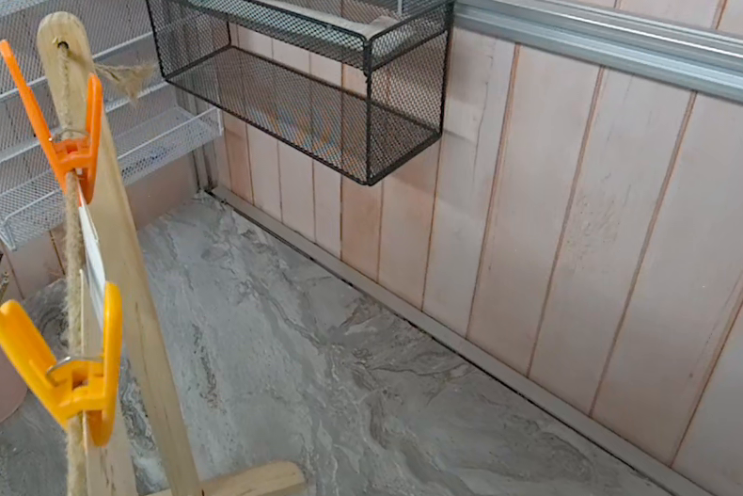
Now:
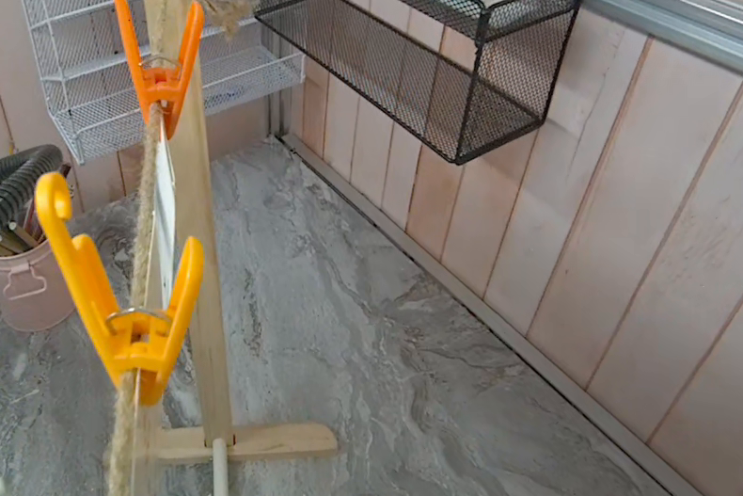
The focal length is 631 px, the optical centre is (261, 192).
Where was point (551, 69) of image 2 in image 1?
[438, 85]
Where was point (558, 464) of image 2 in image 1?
[513, 452]
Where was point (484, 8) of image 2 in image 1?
[366, 41]
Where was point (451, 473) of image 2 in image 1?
[417, 483]
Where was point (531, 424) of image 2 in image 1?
[483, 420]
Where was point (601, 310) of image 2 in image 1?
[526, 298]
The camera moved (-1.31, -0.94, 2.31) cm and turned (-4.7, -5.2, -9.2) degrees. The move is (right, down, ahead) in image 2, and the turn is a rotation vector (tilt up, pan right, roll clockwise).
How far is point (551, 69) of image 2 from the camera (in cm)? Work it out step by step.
Match in image 1: (438, 85)
Lens distortion: small, but non-square pixels can throw off triangulation
Depth by eye ≈ 51.7 cm
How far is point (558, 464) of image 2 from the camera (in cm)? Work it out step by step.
Match in image 1: (513, 452)
Lens distortion: small, but non-square pixels can throw off triangulation
Depth by eye ≈ 59.6 cm
